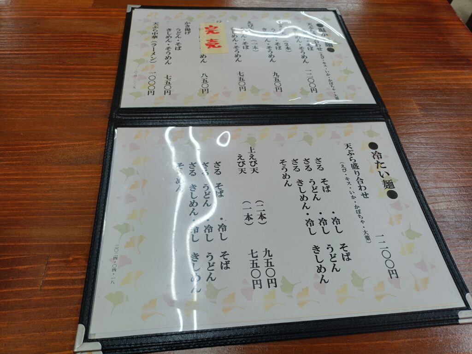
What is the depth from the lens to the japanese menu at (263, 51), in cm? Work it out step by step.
Edges: (125, 59), (354, 55)
Physical size across the line of sight ≈ 30.0 cm
Size in pixels = √((354 − 125)² + (59 − 55)²) = 229 px
Focal length ≈ 340 px
Distance = focal length × physical size / size in pixels = 340 × 30.0 / 229 = 44.5 cm
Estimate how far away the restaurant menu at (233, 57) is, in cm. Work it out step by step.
Edges: (125, 63), (356, 58)
Physical size across the line of sight ≈ 30.3 cm
Size in pixels = √((356 − 125)² + (63 − 58)²) = 231 px
Distance = focal length × physical size / size in pixels = 340 × 30.3 / 231 = 44.6 cm
